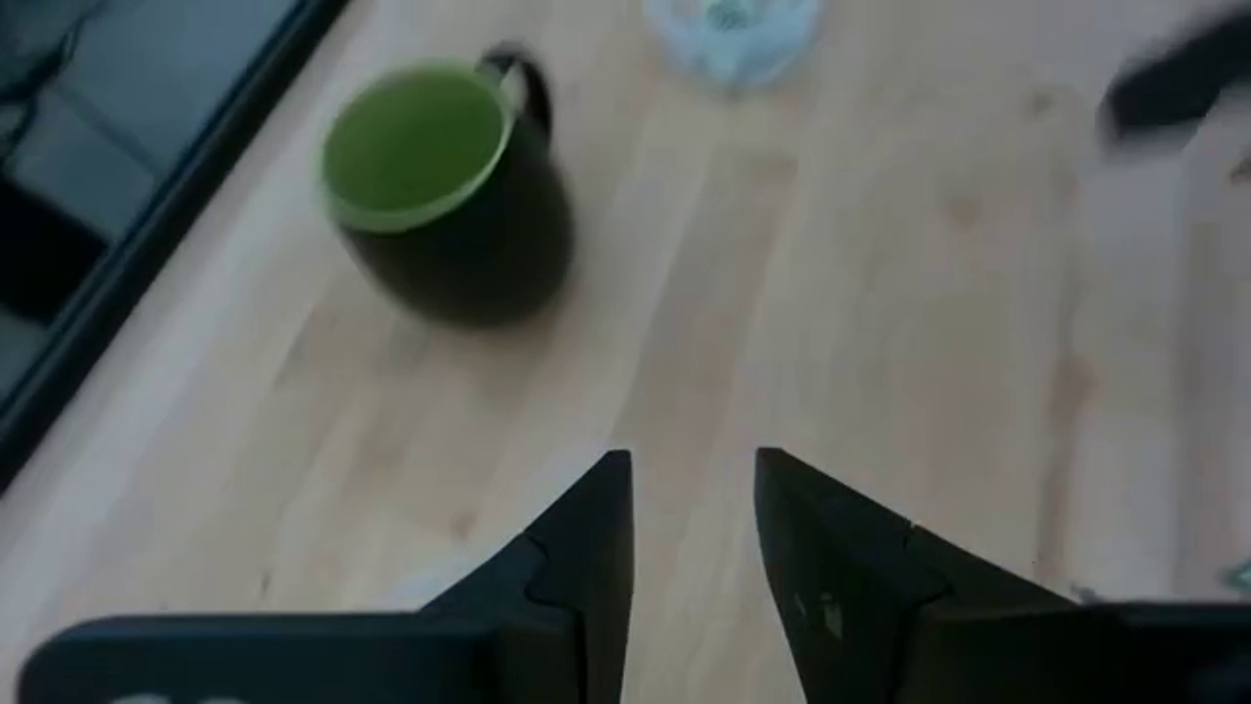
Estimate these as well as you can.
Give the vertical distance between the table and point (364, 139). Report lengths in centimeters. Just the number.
9.6
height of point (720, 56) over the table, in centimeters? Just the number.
2.7
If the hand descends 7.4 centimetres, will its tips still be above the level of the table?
yep
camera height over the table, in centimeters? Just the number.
28.6
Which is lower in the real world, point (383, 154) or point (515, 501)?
point (515, 501)
